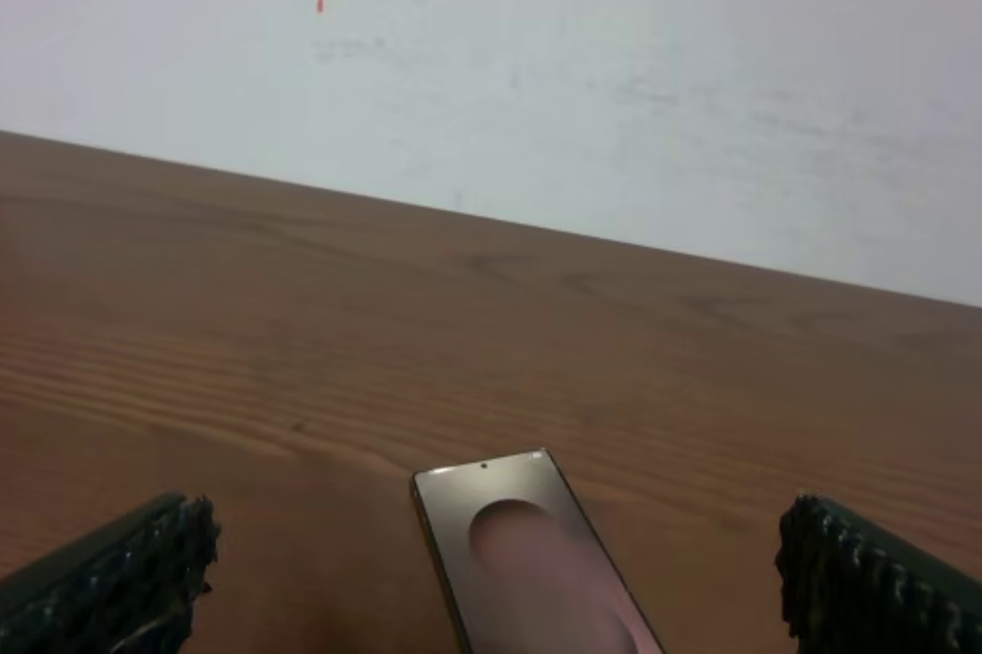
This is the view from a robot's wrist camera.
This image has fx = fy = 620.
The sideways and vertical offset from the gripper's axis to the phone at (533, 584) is 1.6 cm right and 15.7 cm down.
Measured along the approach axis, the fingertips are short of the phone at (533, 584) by 12.2 cm.
